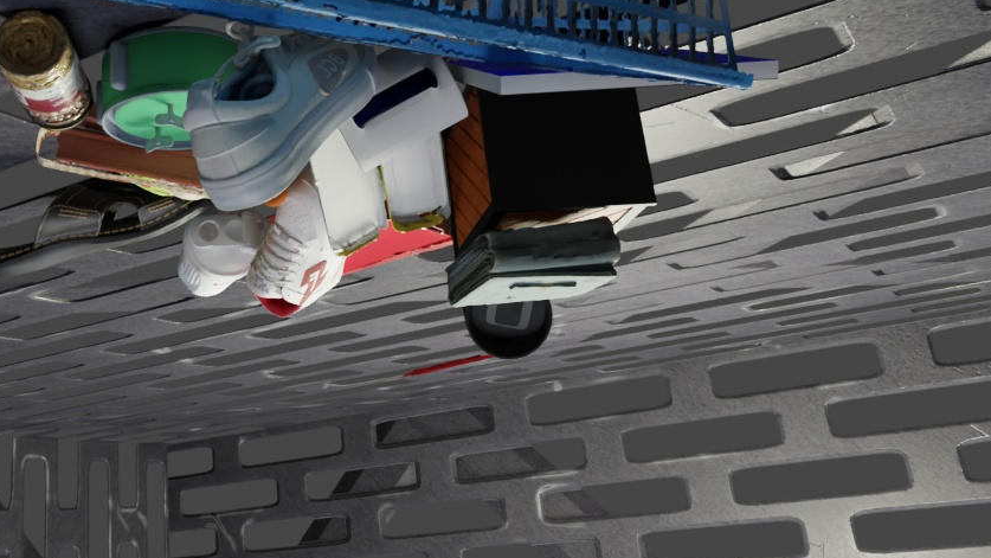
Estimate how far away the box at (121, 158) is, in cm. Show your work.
Edge pixels: (37, 133), (198, 171)
True size parallel to the image plane ≈ 14.2 cm
Apparent size = √((198 - 37)² + (171 - 133)²) = 165 px
Focal length ≈ 1090 px
Distance from the camera = focal length · true size / apparent size = 1090 · 14.2 / 165 = 93.8 cm
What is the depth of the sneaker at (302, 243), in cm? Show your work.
Edge pixels: (312, 174), (257, 299)
True size parallel to the image plane ≈ 14.5 cm
Apparent size = √((312 - 257)² + (299 - 174)²) = 137 px
Distance from the camera = focal length · true size / apparent size = 1090 · 14.5 / 137 = 115.4 cm
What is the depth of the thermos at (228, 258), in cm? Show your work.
Edge pixels: (182, 240), (264, 240)
True size parallel to the image plane ≈ 9.7 cm
Apparent size = 264 - 182 = 82 px
Distance from the camera = focal length · true size / apparent size = 1090 · 9.7 / 82 = 128.9 cm
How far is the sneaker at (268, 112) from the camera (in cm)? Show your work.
Edge pixels: (199, 176), (372, 48)
True size parallel to the image plane ≈ 15.2 cm
Apparent size = √((372 - 199)² + (176 - 48)²) = 215 px
Distance from the camera = focal length · true size / apparent size = 1090 · 15.2 / 215 = 77.1 cm
